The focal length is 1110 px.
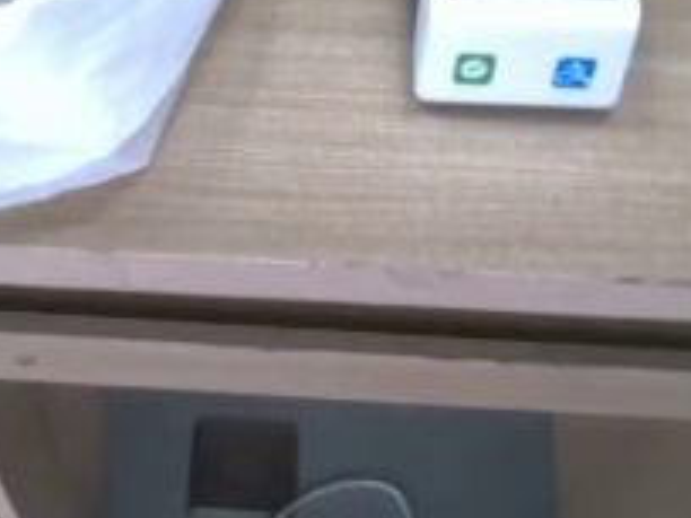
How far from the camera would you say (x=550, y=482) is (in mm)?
1223

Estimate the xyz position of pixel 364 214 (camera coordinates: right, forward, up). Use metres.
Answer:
(0.006, 0.504, 0.018)

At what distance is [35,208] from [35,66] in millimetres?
75

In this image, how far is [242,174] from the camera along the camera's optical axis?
511mm

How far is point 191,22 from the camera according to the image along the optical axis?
19.94 inches

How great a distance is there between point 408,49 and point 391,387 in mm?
175

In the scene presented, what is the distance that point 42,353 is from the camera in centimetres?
57.7

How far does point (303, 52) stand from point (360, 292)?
134mm

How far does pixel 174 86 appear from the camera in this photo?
1.677 ft

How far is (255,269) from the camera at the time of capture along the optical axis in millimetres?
488

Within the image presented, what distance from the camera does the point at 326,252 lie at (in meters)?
0.489

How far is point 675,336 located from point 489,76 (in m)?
0.174

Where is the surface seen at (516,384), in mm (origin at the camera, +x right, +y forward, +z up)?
(88, 595, -68)

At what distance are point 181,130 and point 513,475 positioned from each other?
2.639 ft

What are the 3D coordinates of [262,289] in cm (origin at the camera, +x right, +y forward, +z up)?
(-3.9, 49.6, -1.5)

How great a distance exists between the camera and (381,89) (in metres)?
0.549

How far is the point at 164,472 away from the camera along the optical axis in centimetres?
118.4

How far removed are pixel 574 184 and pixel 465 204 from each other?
5.2 centimetres
